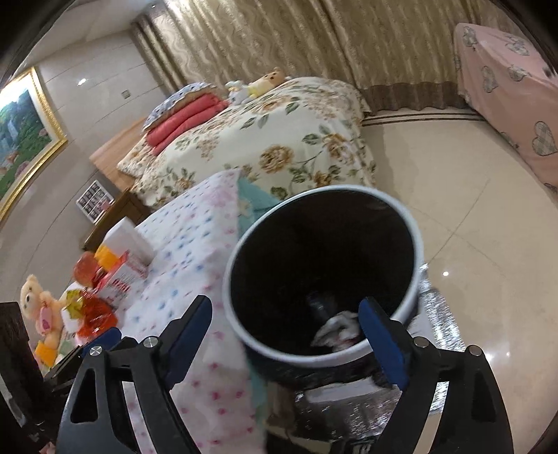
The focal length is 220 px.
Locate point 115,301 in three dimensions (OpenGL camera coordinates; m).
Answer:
(-0.259, -0.096, -0.246)

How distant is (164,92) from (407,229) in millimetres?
2710

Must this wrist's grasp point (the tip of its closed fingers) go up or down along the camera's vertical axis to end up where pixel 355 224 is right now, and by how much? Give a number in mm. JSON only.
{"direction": "up", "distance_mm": 56}

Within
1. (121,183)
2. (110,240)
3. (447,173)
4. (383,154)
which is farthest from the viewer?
(121,183)

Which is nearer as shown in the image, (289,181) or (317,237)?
(317,237)

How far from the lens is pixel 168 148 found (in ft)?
3.590

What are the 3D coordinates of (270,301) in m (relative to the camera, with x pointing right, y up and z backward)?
(-0.018, -0.082, -0.279)

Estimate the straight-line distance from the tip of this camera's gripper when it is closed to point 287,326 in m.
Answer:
0.164

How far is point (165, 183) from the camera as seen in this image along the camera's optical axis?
1.149 m

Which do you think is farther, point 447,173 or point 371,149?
point 371,149

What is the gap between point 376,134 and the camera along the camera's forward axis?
122.6 cm

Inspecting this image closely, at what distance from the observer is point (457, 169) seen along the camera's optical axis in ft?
2.529

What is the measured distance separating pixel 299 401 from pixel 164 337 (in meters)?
0.361

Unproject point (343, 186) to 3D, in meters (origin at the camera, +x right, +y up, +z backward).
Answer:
(0.072, 0.064, -0.246)

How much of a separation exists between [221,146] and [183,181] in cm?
35.6

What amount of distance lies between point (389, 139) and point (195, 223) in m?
1.315

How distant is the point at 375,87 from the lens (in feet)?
4.363

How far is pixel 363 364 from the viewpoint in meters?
0.143

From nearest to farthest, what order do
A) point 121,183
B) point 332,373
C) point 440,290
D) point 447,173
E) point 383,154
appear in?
point 332,373 < point 440,290 < point 447,173 < point 383,154 < point 121,183

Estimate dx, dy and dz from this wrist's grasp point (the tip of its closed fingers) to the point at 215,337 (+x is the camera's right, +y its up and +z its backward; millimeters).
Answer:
(-62, -50, -41)

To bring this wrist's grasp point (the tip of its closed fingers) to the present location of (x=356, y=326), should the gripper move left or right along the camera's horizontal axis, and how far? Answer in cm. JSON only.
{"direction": "right", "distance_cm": 9.2}

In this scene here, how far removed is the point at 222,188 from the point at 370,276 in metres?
0.288

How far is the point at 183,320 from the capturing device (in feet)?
0.286

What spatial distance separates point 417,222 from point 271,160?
62.7cm

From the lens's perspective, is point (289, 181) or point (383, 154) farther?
point (383, 154)

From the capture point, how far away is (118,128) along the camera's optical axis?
133.7cm

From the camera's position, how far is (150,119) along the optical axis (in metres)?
1.099
